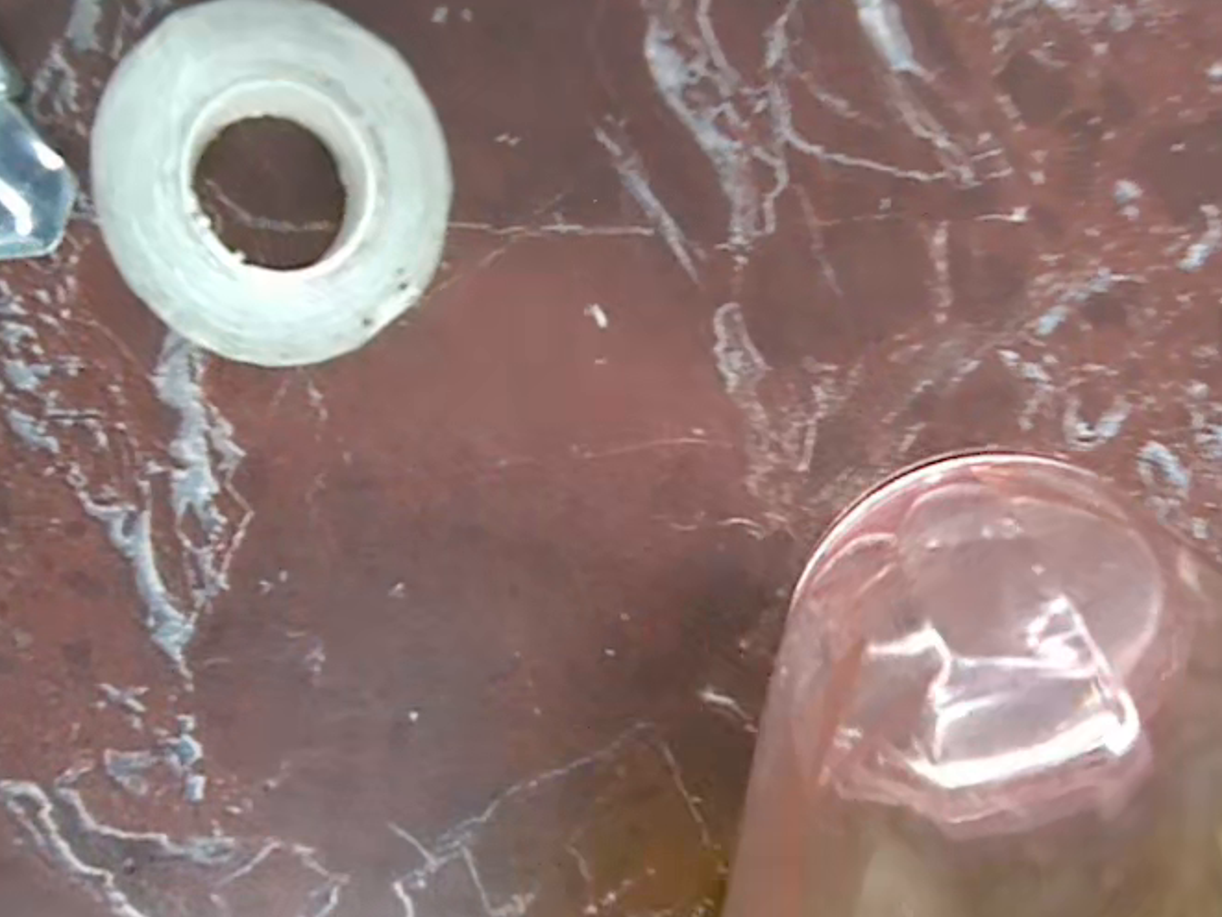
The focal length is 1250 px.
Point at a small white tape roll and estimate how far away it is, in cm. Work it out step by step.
Position in the image: (233, 61)
Endpoints: (131, 288), (407, 67)
Size in pixels = sqrt((407 - 131)**2 + (288 - 67)**2) = 354 px
Real size ~ 5.4 cm
Depth = focal length * real size / size in pixels = 1250 * 5.4 / 354 = 19.1 cm
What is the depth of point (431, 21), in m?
0.229
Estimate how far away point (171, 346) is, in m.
0.218
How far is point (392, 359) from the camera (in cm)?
23.3
